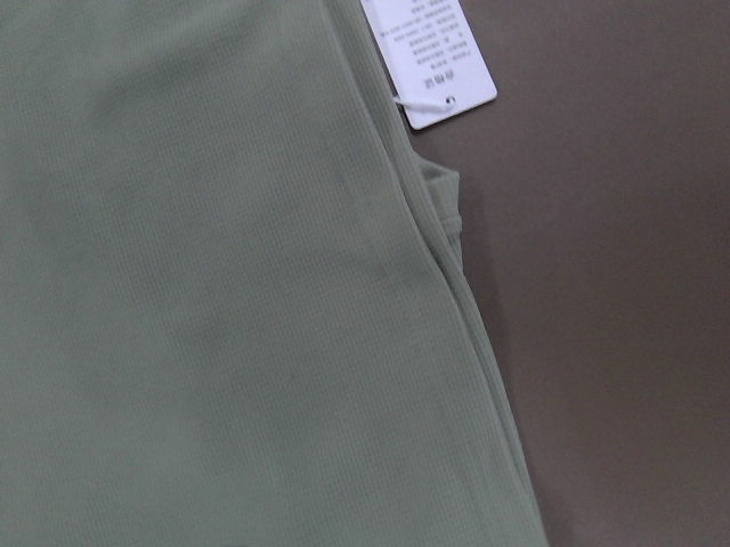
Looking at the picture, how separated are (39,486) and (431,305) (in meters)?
0.20

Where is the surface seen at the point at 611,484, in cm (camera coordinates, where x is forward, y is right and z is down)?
(22.3, 10.4, 9.0)

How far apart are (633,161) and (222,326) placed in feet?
0.63

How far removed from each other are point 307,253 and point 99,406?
11.8cm

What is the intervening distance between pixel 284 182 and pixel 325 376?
87 millimetres

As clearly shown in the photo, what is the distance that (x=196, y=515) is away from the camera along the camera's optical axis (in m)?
0.23

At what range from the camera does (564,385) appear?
22.6 centimetres

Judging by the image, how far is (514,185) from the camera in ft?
0.76

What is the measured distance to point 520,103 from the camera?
0.23 m

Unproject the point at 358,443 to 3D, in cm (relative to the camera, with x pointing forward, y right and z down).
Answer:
(22.7, -0.3, 7.4)

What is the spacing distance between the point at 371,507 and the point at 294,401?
0.06m

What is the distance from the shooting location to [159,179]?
0.783 feet

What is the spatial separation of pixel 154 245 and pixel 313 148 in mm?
84

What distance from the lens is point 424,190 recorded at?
0.23 meters

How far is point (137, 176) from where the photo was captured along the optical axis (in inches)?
9.46

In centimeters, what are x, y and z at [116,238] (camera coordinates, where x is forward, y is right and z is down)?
(24.1, -11.4, -1.5)

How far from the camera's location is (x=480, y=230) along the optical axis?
0.23 meters

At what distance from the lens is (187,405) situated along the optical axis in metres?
0.24
